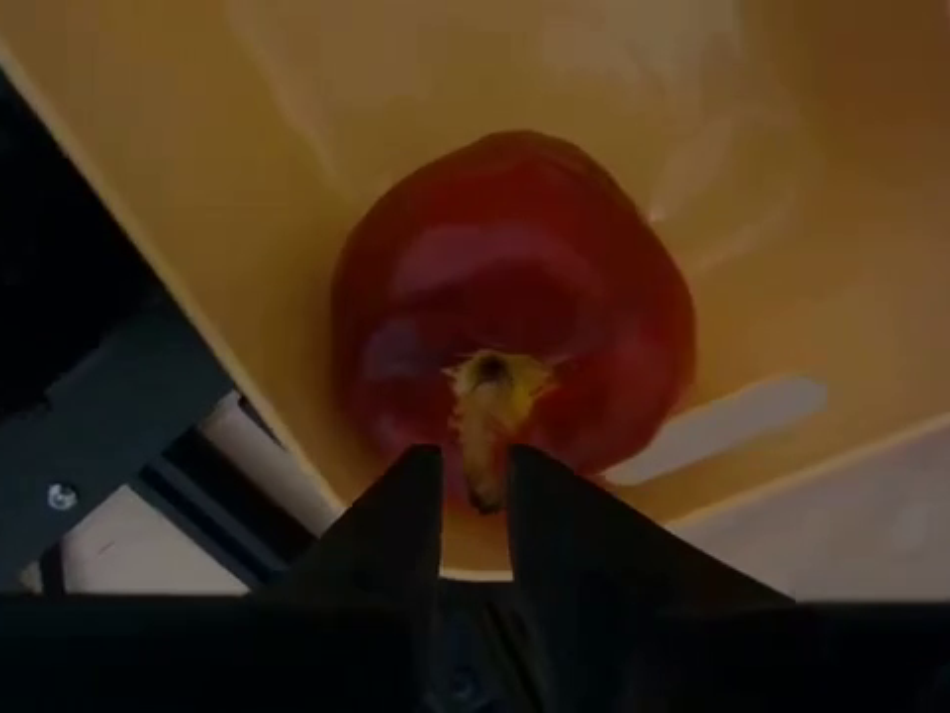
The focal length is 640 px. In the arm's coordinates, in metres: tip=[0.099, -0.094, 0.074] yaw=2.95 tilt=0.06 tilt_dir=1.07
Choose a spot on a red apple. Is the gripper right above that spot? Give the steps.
Red apple: at (511, 298)
Going straight down, the gripper lands at: (475, 442)
Gap right in the image ~ 0.006 m
Gap up in the image ~ 0.028 m
Image right, in the arm's axes = (cos(yaw), sin(yaw)) = (cos(2.95), sin(2.95)) = (-0.982, 0.190)
Image up, in the arm's axes = (-sin(yaw), cos(yaw)) = (-0.190, -0.982)
Move = gap right * image right + gap up * image up = 0.006 * (-0.982, 0.190) + 0.028 * (-0.190, -0.982) = (-0.011, -0.026) m
New position = tip + move = (0.099, -0.094) + (-0.011, -0.026) = (0.088, -0.120) m
Distance to move = sqrt((-0.011)**2 + (-0.026)**2) = 0.028 m
Lined up (within 0.02 m)? 0.028 >= 0.02, so no
